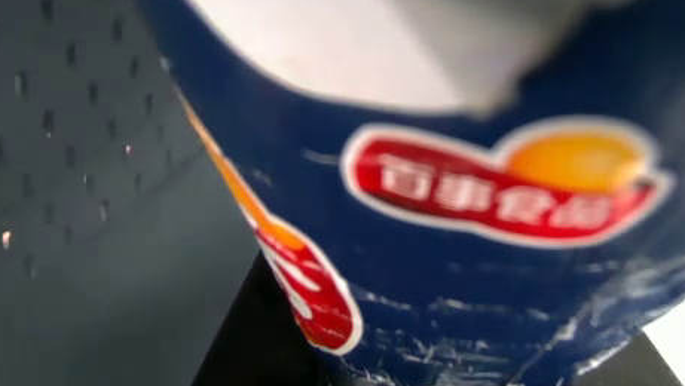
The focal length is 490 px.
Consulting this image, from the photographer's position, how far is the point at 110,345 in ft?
0.871

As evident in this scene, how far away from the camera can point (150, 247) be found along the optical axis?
0.297 meters

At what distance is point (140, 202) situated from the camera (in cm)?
31.5

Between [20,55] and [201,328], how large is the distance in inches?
6.26

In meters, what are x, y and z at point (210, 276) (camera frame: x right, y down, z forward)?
(-0.077, 0.049, 0.291)

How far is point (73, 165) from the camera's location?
0.873 feet

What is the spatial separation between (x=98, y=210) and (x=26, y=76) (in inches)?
3.84

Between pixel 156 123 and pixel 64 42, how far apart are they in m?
0.079

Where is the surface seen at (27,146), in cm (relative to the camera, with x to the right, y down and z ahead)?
(-15.1, -2.3, 24.0)

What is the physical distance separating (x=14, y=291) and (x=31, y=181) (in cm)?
6.7

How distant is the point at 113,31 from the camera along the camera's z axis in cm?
24.3

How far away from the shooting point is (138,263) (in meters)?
0.290

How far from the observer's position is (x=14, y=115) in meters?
0.226

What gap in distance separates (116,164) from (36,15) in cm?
9.8

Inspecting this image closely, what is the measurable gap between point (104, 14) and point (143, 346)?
17.0 centimetres

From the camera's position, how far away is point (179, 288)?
0.933ft

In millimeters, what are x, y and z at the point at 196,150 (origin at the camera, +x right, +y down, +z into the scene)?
(-100, -29, 340)

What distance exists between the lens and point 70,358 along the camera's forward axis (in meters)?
0.260
